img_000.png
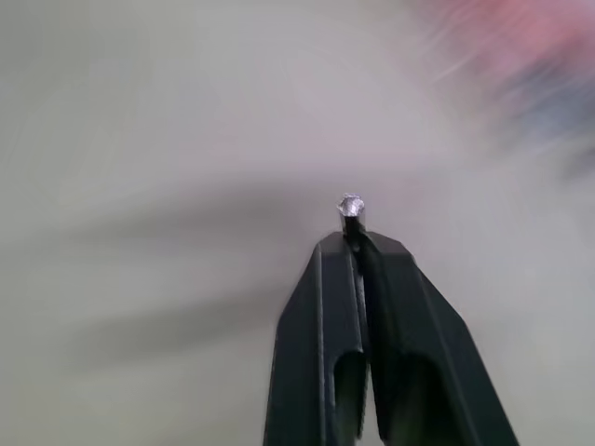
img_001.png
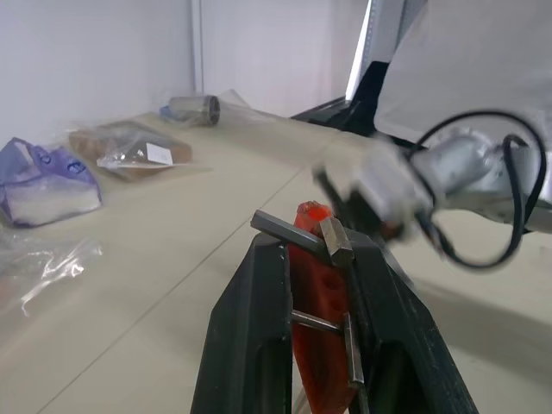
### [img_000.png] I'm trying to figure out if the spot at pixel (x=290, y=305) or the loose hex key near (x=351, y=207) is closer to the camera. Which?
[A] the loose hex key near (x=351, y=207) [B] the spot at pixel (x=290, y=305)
[B]

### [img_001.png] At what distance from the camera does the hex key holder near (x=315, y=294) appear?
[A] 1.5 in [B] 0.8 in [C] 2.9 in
[C]

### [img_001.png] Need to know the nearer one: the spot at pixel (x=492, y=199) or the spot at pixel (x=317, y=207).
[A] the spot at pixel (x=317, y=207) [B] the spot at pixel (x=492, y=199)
[A]

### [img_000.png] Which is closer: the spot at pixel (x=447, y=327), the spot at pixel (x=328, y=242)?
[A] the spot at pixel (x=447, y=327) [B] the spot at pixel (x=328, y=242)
[A]

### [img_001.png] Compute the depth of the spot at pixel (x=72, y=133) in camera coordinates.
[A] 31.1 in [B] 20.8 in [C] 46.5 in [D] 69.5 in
[B]

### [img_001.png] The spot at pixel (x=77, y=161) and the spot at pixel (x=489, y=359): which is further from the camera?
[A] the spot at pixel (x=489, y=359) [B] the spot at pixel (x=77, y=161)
[B]

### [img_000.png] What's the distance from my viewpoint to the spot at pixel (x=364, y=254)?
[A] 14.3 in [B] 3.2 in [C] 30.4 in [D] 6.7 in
[B]

